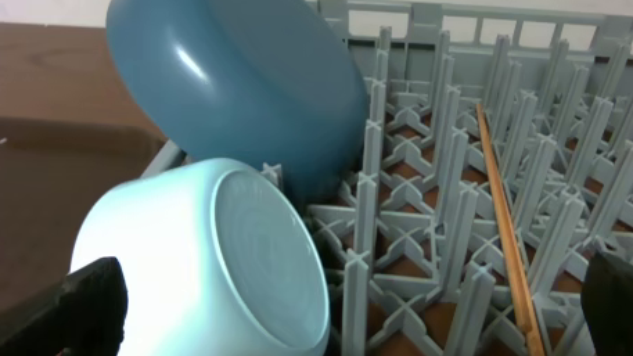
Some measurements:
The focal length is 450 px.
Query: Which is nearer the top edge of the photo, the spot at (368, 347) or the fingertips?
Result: the fingertips
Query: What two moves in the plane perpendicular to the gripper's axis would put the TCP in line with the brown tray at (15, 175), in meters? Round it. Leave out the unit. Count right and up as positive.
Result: [-0.28, -0.11]
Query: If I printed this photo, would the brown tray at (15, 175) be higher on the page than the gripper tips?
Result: yes
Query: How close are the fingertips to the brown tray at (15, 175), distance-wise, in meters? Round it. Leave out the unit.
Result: 0.39
